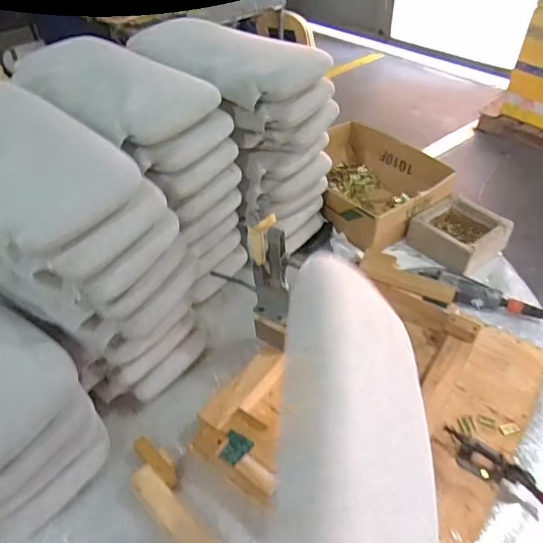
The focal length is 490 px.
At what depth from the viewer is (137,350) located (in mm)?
795

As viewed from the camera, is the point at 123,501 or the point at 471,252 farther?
the point at 471,252

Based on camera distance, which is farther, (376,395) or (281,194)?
(281,194)

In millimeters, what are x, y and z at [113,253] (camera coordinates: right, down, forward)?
(-215, -24, 672)

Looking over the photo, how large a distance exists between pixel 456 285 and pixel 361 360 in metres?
0.750

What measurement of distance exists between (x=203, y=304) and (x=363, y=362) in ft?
2.414

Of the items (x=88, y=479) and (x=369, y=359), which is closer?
(x=369, y=359)

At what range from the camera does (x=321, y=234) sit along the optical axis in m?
1.201

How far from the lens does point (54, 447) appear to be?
2.265 ft

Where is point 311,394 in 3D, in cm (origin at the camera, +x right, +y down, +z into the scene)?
(2.5, 7.8, 31.1)

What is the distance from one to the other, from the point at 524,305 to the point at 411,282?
25.5 centimetres

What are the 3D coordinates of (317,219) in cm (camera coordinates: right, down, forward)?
(11.0, -12.5, 117.2)

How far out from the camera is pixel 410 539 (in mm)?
350

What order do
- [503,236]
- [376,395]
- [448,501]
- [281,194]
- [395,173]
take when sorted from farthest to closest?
[395,173]
[503,236]
[281,194]
[448,501]
[376,395]

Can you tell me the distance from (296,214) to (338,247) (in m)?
0.150

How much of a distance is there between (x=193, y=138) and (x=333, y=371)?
0.609 metres

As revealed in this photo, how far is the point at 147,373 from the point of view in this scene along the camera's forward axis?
2.743 feet

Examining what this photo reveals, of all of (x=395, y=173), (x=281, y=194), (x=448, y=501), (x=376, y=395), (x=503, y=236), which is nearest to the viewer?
(x=376, y=395)

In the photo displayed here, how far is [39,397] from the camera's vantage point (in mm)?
675

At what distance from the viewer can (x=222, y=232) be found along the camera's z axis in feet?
3.316

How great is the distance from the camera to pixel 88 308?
687mm

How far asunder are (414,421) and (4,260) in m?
0.596

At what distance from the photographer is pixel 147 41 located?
1.026m
